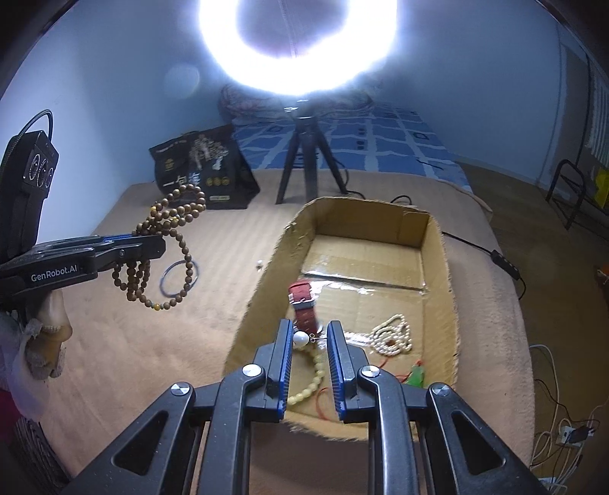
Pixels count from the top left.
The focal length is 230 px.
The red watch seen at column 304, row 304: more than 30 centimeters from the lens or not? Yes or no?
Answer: No
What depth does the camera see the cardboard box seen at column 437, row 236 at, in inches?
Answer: About 9.5 inches
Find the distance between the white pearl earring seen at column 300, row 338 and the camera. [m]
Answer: About 0.184 meters
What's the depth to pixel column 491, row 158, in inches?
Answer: About 46.0 inches
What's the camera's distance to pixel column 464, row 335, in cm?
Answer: About 21.7 centimeters
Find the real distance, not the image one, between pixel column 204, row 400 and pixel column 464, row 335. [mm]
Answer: About 268 millimeters
